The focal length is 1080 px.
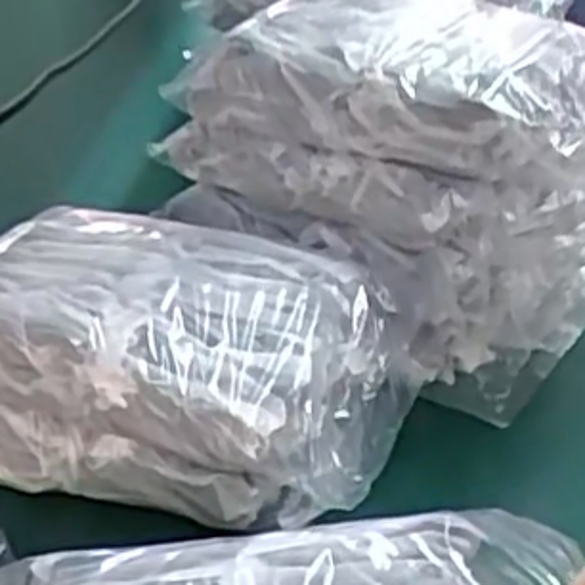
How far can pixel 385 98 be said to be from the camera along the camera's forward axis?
0.735 meters

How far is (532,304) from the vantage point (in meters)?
0.812

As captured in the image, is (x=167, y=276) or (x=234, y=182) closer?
(x=167, y=276)

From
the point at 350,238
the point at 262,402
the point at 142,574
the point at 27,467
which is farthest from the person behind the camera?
the point at 350,238

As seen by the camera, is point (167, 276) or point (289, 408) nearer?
point (289, 408)

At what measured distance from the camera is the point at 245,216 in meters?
0.858

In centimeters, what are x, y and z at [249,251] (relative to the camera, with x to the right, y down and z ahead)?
(-3.0, -2.9, 76.9)

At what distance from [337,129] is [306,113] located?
0.079 ft

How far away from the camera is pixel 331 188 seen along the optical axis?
79.7 centimetres

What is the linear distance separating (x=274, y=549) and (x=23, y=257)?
0.939 feet

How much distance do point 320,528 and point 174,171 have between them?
1.223ft

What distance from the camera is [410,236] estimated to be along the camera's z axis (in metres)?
0.758

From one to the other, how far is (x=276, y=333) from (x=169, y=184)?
0.252m

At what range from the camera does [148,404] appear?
2.149 ft

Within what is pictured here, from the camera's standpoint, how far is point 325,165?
792 mm

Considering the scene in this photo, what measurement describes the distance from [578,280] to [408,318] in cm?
20.4

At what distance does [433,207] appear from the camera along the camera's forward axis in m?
0.737

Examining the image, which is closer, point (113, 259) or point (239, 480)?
point (239, 480)

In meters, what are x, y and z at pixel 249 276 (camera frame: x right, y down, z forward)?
(-0.029, -0.011, 0.745)

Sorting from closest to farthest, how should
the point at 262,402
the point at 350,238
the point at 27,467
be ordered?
the point at 262,402, the point at 27,467, the point at 350,238

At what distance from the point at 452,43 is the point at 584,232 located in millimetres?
175

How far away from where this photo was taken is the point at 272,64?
80.5cm

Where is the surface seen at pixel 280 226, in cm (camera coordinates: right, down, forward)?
(-1.0, -5.2, 85.8)
